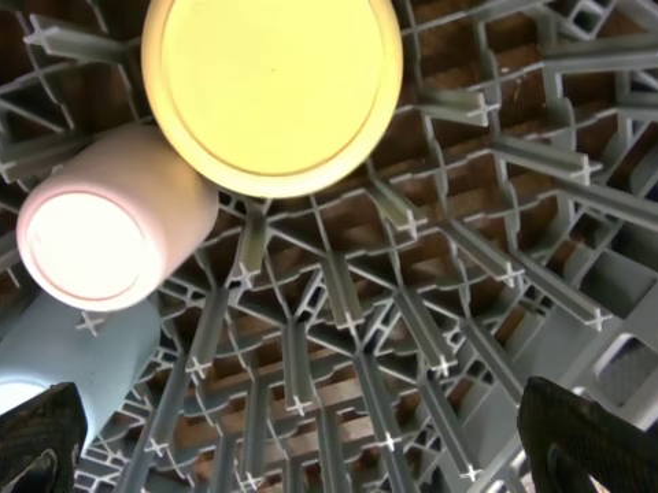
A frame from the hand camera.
How far back from the lens is pixel column 108, row 400?
[A] 40.1 cm
[B] 10.7 cm
[C] 20.7 cm
[D] 5.5 cm
=> C
Out of pixel column 262, row 358 and pixel column 78, row 382, which is closer in?
[A] pixel column 78, row 382
[B] pixel column 262, row 358
=> A
does pixel column 255, row 43 sit further than 38 cm away from the lens
[A] Yes
[B] No
=> B
Give the depth of pixel column 108, row 162 relative to the camera.
[A] 3.3 cm
[B] 10.1 cm
[C] 17.6 cm
[D] 5.7 cm
=> C
Check: pixel column 222, row 208 nearer than 44 cm to camera?
[A] Yes
[B] No
=> A
What's the z-distance of pixel column 13, row 254 from the camera?
[A] 30.2 cm
[B] 21.2 cm
=> B
Estimate, in the real 3D scene, the distance from pixel column 108, row 162 to pixel column 255, row 43.
[A] 2.8 cm
[B] 5.4 cm
[C] 7.6 cm
[D] 3.9 cm
=> C
